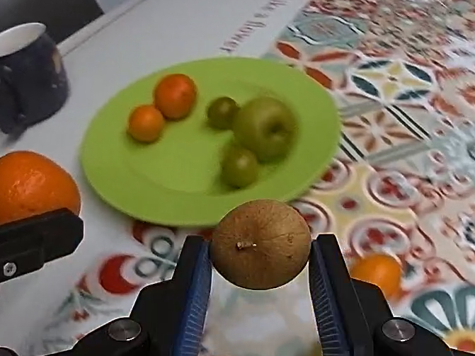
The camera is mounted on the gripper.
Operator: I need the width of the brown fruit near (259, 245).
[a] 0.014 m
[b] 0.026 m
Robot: b
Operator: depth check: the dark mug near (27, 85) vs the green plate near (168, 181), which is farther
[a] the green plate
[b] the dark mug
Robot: b
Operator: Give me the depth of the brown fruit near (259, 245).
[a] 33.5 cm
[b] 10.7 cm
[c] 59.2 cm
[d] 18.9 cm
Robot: b
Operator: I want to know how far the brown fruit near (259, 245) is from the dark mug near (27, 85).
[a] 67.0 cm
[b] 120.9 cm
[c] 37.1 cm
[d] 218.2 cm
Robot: c
